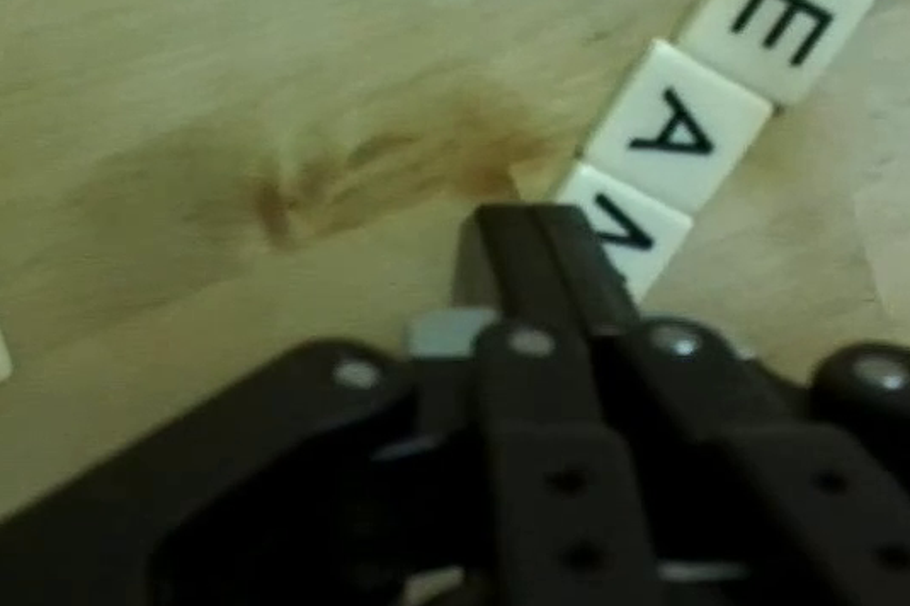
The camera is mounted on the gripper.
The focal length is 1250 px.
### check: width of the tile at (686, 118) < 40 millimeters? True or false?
true

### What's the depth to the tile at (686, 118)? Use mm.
Maybe 167 millimeters.

